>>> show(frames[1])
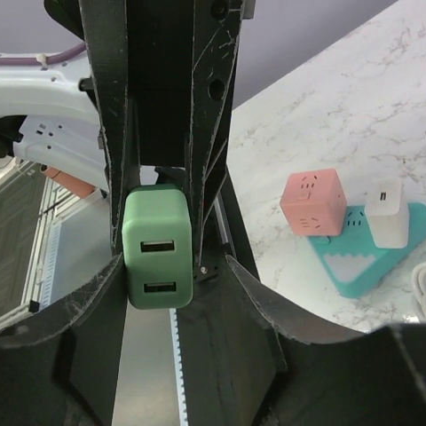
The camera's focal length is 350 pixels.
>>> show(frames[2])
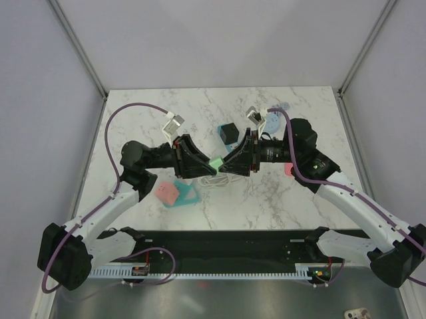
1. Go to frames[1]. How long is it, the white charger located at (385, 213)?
7 cm end to end.
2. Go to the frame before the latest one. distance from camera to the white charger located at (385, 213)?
That's 34 cm.
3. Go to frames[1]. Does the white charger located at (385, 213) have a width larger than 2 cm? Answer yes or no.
Yes.
